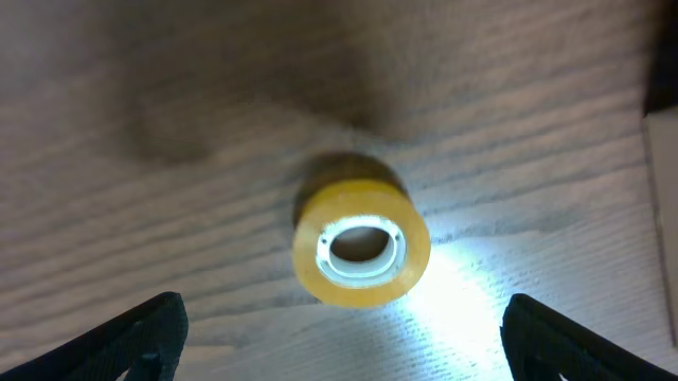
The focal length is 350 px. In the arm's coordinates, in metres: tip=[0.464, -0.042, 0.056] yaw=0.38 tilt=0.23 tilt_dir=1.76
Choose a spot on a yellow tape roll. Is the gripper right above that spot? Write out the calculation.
Yellow tape roll: pixel (356, 202)
Going straight down, the gripper lands at: (334, 246)
Gap right in the picture: about 0.009 m
Gap up in the picture: about 0.019 m
Picture right, in the arm's axes = (cos(yaw), sin(yaw)) = (cos(0.38), sin(0.38)) = (0.929, 0.371)
Picture up, in the arm's axes = (-sin(yaw), cos(yaw)) = (-0.371, 0.929)
Move = gap right * picture right + gap up * picture up = 0.009 * (0.929, 0.371) + 0.019 * (-0.371, 0.929) = (0.001, 0.021) m
Target = tip + move = (0.464, -0.042) + (0.001, 0.021) = (0.465, -0.021) m
Distance to move = sqrt(0.001^2 + 0.021^2) = 0.021 m
Lined up (within 0.02 m)? 0.021 >= 0.02, so no
